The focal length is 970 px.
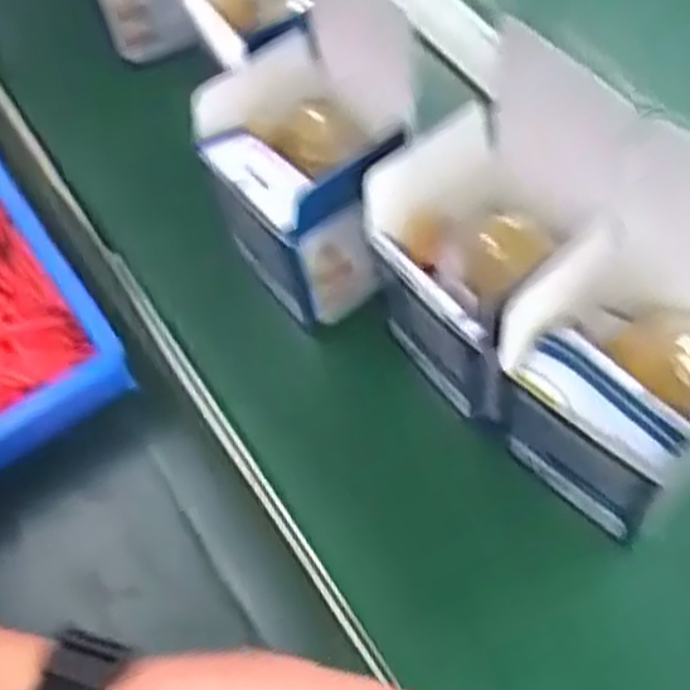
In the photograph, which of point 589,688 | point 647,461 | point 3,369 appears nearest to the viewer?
point 647,461

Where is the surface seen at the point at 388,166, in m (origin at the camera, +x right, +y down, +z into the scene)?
(0.020, -0.083, 0.451)

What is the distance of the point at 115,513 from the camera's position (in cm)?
56.1

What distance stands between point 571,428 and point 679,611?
10.6 cm

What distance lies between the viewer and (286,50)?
51.3cm

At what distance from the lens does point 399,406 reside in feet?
1.83

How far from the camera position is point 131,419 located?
56.5 centimetres

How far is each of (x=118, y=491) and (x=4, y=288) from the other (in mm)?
133

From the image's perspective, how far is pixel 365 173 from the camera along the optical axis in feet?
1.48

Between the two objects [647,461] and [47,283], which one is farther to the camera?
[47,283]

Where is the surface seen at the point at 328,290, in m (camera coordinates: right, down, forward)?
(-0.009, -0.030, 0.534)

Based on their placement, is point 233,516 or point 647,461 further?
point 233,516

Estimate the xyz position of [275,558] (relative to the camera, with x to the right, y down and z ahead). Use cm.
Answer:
(-3.9, 11.8, 54.8)

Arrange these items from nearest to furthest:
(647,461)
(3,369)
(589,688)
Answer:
(647,461)
(589,688)
(3,369)

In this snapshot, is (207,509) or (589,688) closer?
(589,688)

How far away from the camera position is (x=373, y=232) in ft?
1.57

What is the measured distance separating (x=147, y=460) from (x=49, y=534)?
69 mm

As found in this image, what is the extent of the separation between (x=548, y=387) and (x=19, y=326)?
0.29 metres

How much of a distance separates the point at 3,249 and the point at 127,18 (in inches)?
7.63

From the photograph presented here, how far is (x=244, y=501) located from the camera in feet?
1.82

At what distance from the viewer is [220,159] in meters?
0.49

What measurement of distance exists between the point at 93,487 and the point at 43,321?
0.332ft

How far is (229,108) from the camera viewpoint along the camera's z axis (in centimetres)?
52.5
